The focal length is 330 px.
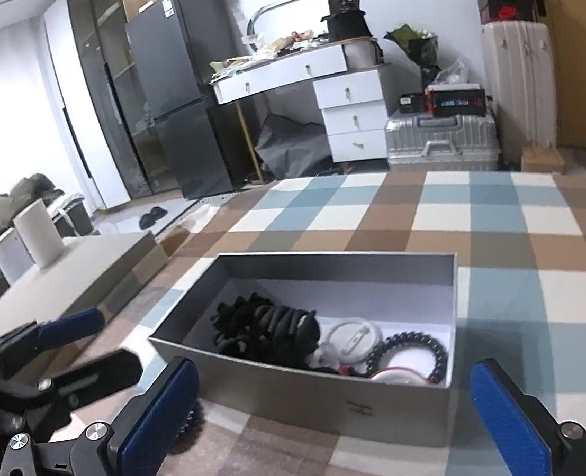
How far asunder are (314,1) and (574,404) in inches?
84.26

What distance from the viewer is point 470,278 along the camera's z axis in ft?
0.802

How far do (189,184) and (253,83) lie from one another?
909mm

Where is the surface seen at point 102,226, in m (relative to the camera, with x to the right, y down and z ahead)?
(-1.764, -0.144, 2.651)

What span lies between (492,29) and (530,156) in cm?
58.6

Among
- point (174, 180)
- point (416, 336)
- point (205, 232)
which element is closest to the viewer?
point (416, 336)

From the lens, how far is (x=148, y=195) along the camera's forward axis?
2659 millimetres

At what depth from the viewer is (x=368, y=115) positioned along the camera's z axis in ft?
4.997

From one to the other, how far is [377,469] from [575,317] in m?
0.181

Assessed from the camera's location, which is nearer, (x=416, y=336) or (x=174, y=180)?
(x=416, y=336)

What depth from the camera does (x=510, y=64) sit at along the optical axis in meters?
1.024

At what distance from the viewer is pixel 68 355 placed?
0.989 feet

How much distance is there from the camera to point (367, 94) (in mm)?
1454

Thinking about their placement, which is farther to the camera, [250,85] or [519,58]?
[250,85]

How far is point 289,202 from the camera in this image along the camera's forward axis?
49.4 centimetres

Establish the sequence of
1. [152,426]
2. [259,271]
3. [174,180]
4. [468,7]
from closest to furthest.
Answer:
[152,426] < [259,271] < [468,7] < [174,180]

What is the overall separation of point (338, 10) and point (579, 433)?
1724 millimetres

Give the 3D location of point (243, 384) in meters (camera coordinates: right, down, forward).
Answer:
(-0.030, 0.082, 0.169)

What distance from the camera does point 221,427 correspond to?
0.629 ft

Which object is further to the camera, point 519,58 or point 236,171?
point 236,171

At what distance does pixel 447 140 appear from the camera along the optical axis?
1.179 m

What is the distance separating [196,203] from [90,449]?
7.343ft

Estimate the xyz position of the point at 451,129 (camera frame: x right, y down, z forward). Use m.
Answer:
(0.616, -0.448, 1.145)
